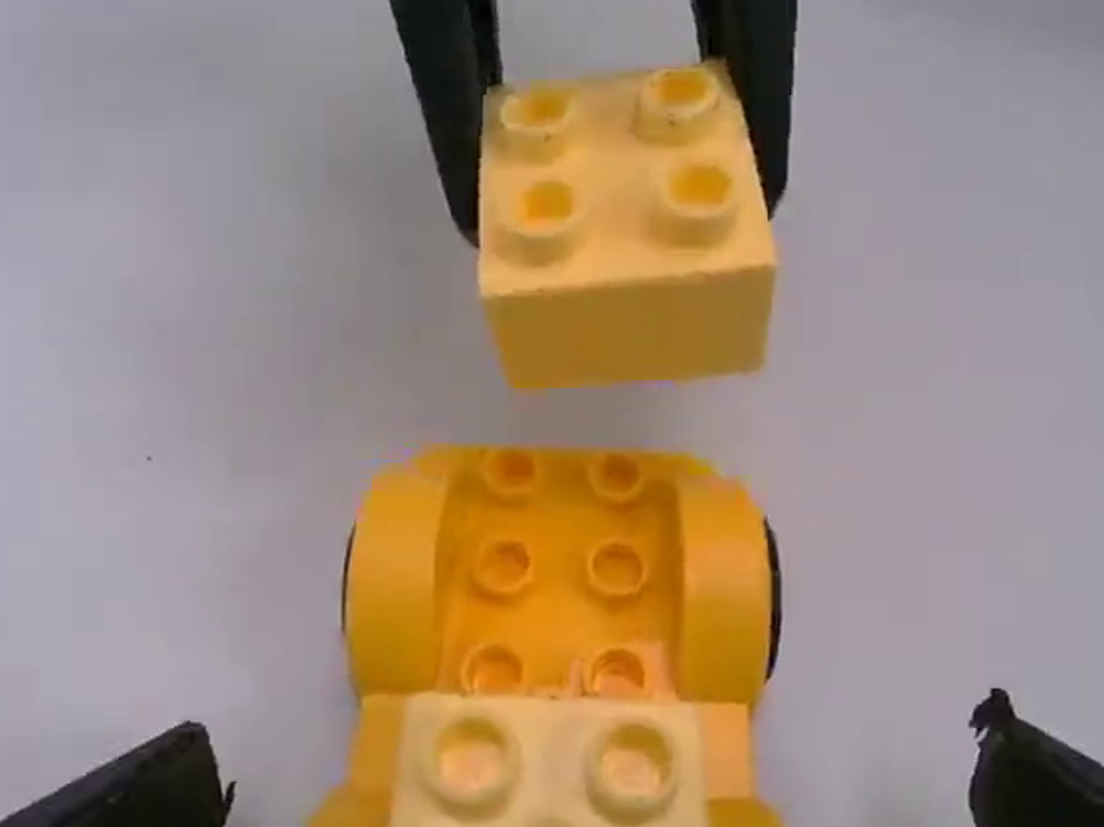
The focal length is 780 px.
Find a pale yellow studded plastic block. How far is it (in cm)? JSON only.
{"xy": [628, 246], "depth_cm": 8.4}
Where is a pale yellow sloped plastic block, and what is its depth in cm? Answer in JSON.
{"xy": [549, 826], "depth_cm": 7.6}
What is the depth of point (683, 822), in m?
0.077
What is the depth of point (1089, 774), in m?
0.075
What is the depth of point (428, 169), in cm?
20.5
